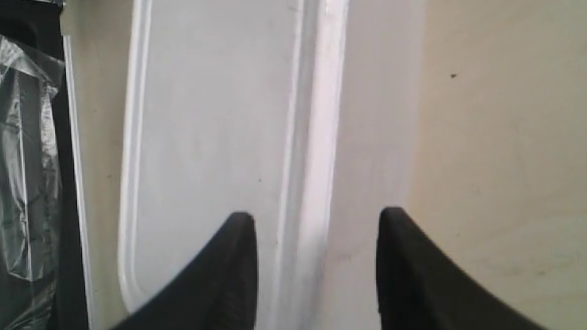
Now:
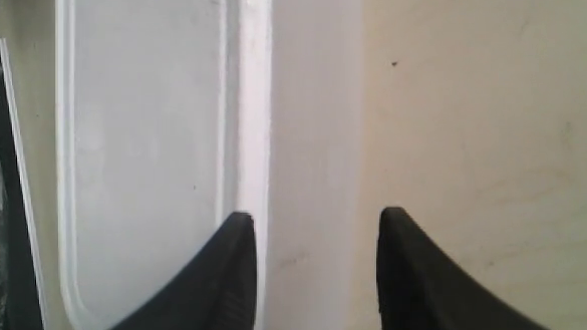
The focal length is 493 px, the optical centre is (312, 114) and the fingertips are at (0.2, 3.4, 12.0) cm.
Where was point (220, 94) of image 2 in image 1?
[291, 95]
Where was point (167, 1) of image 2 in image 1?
[244, 7]
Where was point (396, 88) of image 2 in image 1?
[454, 99]
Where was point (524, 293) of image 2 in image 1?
[574, 303]
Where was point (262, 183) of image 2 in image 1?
[327, 180]
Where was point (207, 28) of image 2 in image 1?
[282, 33]
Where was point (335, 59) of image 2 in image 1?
[394, 69]
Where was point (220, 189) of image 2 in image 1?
[285, 183]
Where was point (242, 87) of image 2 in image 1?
[314, 89]
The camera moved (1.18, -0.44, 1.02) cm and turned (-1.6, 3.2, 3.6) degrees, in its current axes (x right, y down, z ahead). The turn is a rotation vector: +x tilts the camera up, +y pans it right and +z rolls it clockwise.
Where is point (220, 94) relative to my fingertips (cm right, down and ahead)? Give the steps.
Same point in image 1: (291, 95)
Lens distortion: small
Without the rotation = (291, 95) rotated by (1.6, -3.2, -3.6) degrees = (262, 83)
Disparity in x = 262 − 220 = 42 px
Pixels from centre = 262 − 312 = -50 px
Depth = (focal length × move right − pixels from centre × move ahead) / disparity = (493 × 1.18 − (-50) × 1.02) / 42 = (581.74 − (-51)) / 42 = 632.74 / 42 = 15.1 cm
Right of the camera = (x − centre x) × depth / focal length = (220 − 312) × 15.1 / 493 = -2.8 cm
Down from the camera = (y − centre y) × depth / focal length = (94 − 114) × 15.1 / 493 = -0.6 cm
Offset = (right, down, depth) − fingertips = (-2.8, -0.6, 15.1) − (0.2, 3.4, 12.0) = (-3.0, -4.0, 3.1) cm
Between the fingers? no
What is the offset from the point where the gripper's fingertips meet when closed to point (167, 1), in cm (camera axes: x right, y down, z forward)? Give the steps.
Same point in image 1: (244, 7)
Lens distortion: small
Without the rotation = (244, 7) rotated by (1.6, -3.2, -3.6) degrees = (208, -3)
Disparity in x = 208 − 167 = 41 px
Pixels from centre = 208 − 312 = -104 px
Depth = (focal length × move right − pixels from centre × move ahead) / disparity = (493 × 1.18 − (-104) × 1.02) / 41 = (581.74 − (-106.08)) / 41 = 687.82 / 41 = 16.8 cm
Right of the camera = (x − centre x) × depth / focal length = (167 − 312) × 16.8 / 493 = -4.9 cm
Down from the camera = (y − centre y) × depth / focal length = (1 − 114) × 16.8 / 493 = -3.9 cm
Offset = (right, down, depth) − fingertips = (-4.9, -3.9, 16.8) − (0.2, 3.4, 12.0) = (-5.1, -7.3, 4.8) cm
Between the fingers? no
